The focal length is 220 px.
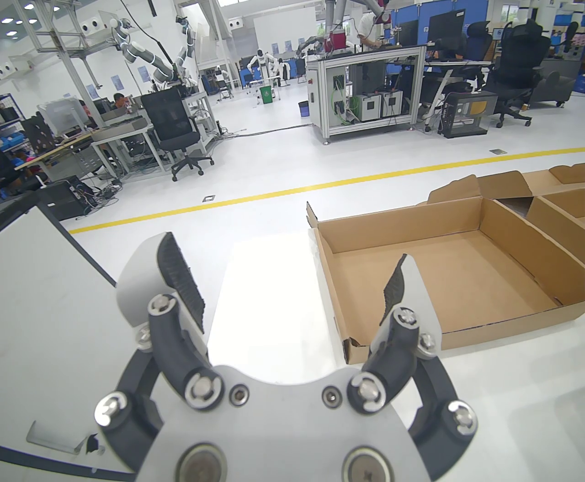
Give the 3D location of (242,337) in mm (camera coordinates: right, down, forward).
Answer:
(-63, 139, 324)

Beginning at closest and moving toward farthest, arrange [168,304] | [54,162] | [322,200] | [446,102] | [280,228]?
[168,304]
[280,228]
[322,200]
[446,102]
[54,162]

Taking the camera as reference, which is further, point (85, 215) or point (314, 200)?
point (85, 215)

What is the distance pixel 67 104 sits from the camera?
3.08 meters

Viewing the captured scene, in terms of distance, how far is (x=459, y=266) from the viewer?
349mm

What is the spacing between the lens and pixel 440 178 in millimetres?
1852

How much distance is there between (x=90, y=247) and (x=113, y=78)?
12.488 ft

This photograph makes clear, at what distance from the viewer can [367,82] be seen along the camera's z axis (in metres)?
2.92

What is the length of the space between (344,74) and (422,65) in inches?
36.11

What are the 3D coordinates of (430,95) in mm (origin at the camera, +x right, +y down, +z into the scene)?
(1820, -1866, 2592)

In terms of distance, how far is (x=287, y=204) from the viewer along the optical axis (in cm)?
192.0

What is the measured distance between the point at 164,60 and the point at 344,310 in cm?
411.9

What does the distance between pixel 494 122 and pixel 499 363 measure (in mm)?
3868

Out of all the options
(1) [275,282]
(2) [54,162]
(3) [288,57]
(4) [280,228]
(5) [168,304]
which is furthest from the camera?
(3) [288,57]

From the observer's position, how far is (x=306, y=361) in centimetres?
28.2

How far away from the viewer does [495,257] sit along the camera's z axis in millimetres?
345

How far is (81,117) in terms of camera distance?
3.36 metres

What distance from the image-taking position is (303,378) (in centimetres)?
26.6

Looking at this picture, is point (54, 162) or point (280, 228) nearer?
point (280, 228)

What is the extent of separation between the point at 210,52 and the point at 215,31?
503 mm

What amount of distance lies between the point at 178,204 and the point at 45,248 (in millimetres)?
2089

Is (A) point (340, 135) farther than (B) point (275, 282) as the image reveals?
Yes

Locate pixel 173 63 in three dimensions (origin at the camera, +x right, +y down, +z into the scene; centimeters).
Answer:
(-175.2, -283.6, 324.6)
